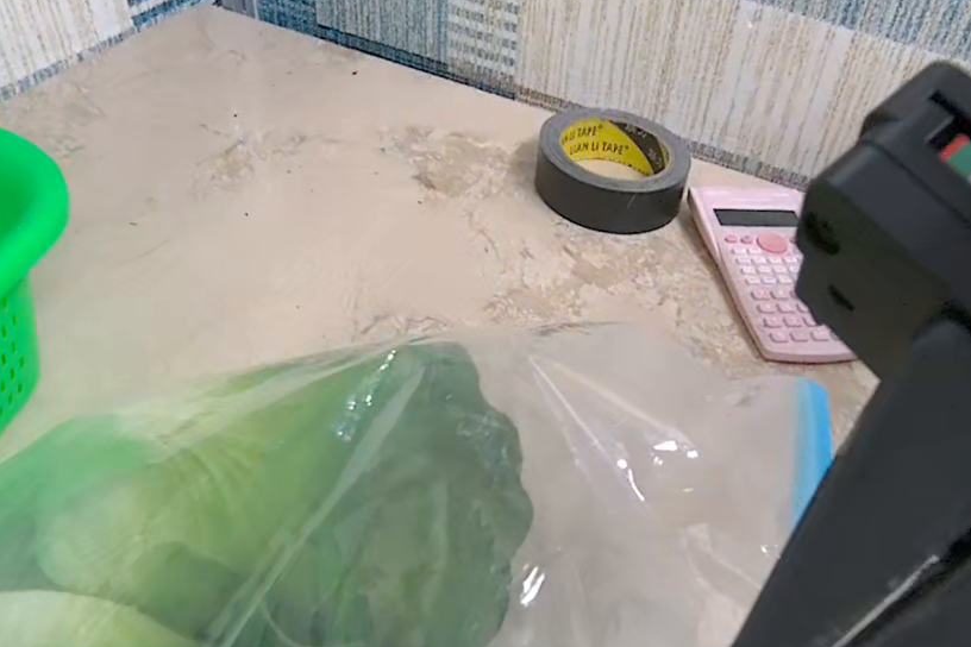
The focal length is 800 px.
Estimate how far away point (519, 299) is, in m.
0.476
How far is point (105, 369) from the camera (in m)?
0.394
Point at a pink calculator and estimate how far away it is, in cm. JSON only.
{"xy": [746, 214], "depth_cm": 55.0}
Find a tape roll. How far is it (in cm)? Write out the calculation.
Pixel: (588, 134)
Edge pixels: (538, 153), (683, 190)
Span in pixels = sqrt((683 - 538)^2 + (190 - 153)^2) = 150 px
True span ≈ 9.9 cm
Distance = focal length * true span / span in pixels = 800 * 9.9 / 150 = 52.8 cm
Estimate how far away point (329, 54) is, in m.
0.657
